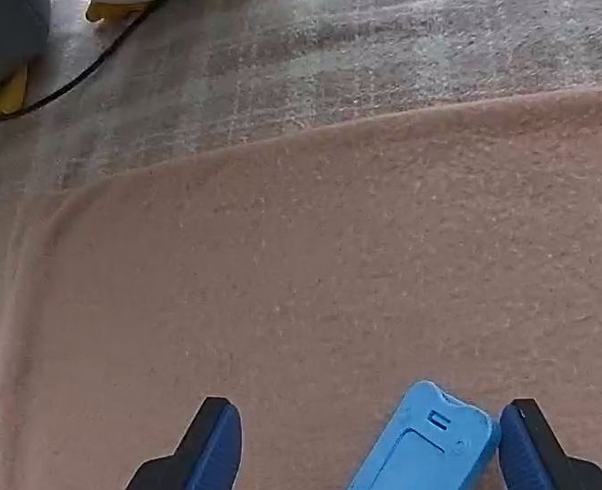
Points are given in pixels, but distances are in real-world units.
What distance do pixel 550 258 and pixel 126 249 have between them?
150mm

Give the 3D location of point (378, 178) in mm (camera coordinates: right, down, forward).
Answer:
(24, -21, 173)

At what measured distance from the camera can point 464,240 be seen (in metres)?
0.15

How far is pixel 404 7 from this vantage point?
197mm

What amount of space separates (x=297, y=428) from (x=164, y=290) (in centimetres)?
6.9

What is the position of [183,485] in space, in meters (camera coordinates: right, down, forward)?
(-0.021, 0.040, 0.087)

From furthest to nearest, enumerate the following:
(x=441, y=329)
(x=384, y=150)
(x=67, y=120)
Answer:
(x=67, y=120) → (x=384, y=150) → (x=441, y=329)

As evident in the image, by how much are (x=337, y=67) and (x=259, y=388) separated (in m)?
0.12

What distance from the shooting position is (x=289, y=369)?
6.41 inches

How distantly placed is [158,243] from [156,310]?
0.03 m

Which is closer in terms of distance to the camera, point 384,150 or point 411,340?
point 411,340

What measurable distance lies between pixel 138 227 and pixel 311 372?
0.09 metres

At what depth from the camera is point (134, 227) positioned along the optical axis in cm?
20.8

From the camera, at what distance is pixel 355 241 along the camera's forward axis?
6.66 inches

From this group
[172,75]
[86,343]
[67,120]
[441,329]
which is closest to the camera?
[441,329]

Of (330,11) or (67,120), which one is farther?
(67,120)

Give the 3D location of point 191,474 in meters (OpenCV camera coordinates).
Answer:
(-0.020, 0.040, 0.090)

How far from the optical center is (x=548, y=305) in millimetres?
139

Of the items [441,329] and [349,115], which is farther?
[349,115]

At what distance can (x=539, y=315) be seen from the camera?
0.458 feet

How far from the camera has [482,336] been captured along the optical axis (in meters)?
0.14

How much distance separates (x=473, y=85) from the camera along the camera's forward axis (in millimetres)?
173

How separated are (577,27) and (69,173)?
0.713ft
